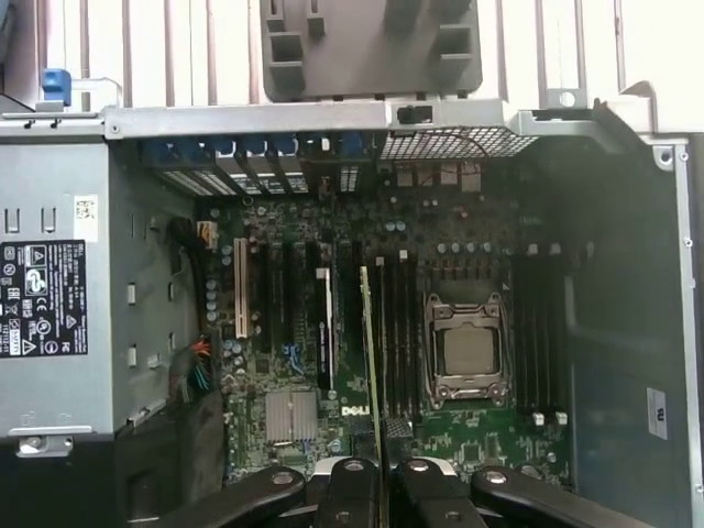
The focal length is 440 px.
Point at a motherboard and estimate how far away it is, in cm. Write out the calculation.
Pixel: (448, 241)
Opposite edges: (218, 339), (557, 321)
Apparent size = sqrt((557 - 218)^2 + (339 - 321)^2) = 339 px
Real size ≈ 30.4 cm
Distance from the camera = focal length * real size / apparent size = 440 * 30.4 / 339 = 39.5 cm
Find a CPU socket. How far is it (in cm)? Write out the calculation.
Pixel: (465, 334)
Opposite edges: (464, 304), (467, 398)
Apparent size = sqrt((467 - 464)^2 + (398 - 304)^2) = 94 px
Real size ≈ 8.4 cm
Distance from the camera = focal length * real size / apparent size = 440 * 8.4 / 94 = 39.3 cm
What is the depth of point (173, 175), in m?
0.30
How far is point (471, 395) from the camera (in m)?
0.39
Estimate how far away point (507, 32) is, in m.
0.42
